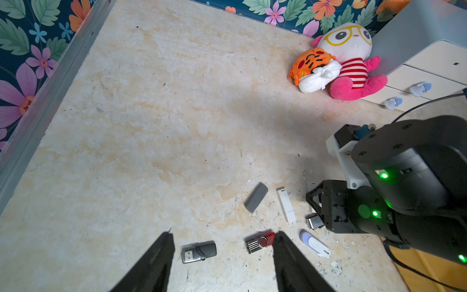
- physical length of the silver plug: 54 mm
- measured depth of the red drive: 276 mm
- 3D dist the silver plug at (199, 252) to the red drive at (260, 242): 102 mm
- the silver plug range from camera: 257 mm
